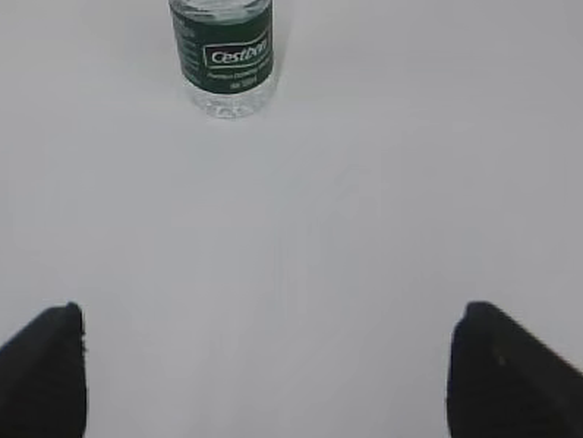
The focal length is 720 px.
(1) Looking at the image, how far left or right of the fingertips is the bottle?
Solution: Looks like 1.6 cm left.
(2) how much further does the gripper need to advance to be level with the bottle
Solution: Approximately 28.9 cm.
